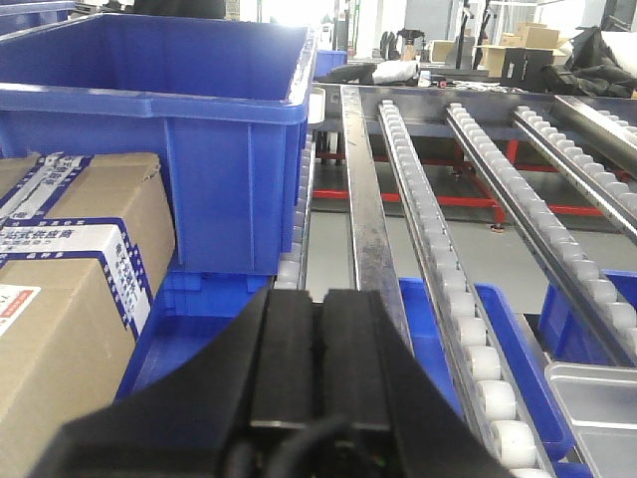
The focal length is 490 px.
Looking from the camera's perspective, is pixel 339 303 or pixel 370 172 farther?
pixel 370 172

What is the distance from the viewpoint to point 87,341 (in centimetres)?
27.5

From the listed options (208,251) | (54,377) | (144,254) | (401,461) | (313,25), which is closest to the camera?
(401,461)

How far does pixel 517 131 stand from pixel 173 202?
0.811m

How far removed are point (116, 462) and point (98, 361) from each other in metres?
0.257

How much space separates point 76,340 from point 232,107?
0.191m

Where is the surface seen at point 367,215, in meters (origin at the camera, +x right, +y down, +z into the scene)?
(0.064, -0.002, 0.512)

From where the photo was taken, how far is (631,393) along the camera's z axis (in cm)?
34.7

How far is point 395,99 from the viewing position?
1000 mm

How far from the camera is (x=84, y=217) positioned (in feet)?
1.056

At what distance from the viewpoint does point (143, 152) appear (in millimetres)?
392

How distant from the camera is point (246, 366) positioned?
0.084m

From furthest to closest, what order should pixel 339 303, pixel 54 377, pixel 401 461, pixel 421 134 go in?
pixel 421 134 → pixel 54 377 → pixel 339 303 → pixel 401 461

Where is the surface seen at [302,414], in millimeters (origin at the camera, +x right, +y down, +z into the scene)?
(-1, 32, 79)

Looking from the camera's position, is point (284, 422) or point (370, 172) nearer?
point (284, 422)

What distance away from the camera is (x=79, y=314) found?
0.876 ft

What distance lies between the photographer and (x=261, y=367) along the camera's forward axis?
3.48 inches

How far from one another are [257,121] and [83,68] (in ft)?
1.416

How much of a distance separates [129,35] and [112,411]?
2.623 feet

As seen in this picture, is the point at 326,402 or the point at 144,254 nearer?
the point at 326,402

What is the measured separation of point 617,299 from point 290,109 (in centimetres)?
36.4

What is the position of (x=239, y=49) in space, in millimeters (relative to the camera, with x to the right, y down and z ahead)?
(-104, -261, 766)

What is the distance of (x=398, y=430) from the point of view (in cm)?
7.1
